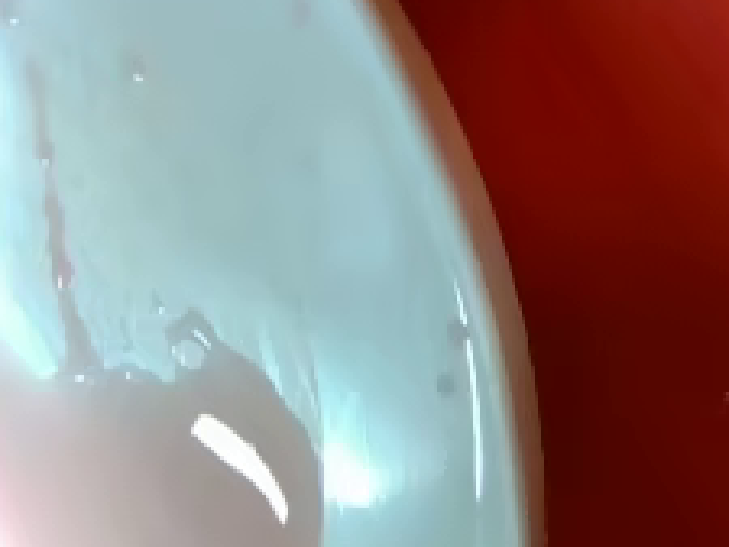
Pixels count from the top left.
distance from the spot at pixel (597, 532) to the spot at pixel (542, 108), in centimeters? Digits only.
4
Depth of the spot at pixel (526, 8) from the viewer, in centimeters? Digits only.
10
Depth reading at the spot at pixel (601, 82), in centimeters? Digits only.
10
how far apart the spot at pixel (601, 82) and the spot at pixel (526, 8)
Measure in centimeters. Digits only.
1
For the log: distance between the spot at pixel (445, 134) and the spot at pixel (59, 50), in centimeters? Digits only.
5
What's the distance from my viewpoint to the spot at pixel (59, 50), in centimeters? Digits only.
13
